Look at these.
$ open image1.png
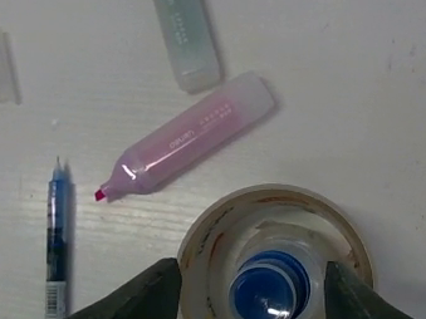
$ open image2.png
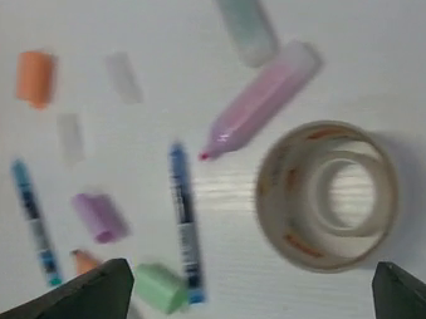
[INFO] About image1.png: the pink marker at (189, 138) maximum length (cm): 10.6
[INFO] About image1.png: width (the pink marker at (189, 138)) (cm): 2.5
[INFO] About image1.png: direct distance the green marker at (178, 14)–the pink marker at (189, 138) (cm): 6.8
